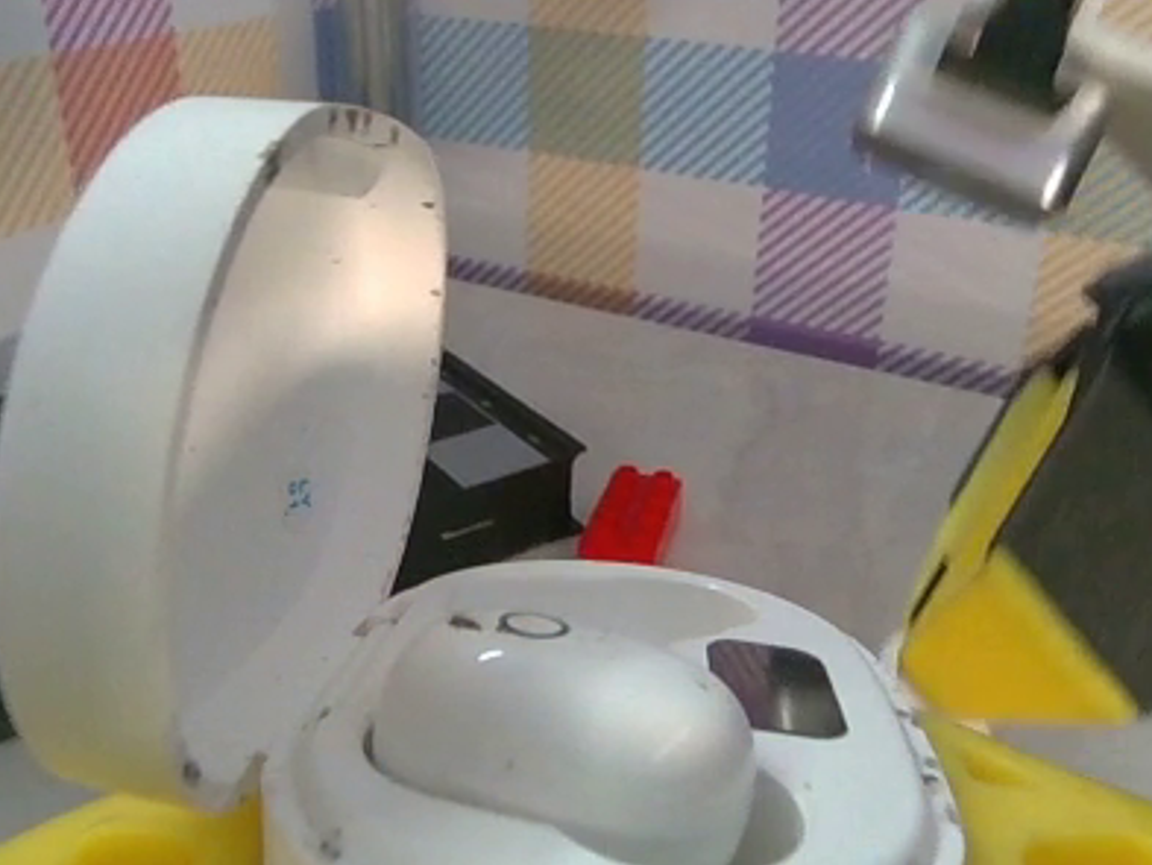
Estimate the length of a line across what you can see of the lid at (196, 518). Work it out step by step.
Physical span ≈ 3.7 cm
Edge pixels: (145, 792), (275, 104)
Span in the image = √((275 - 145)² + (792 - 104)²) = 700 px
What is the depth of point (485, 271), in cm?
87.5
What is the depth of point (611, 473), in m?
0.552
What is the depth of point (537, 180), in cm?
82.8
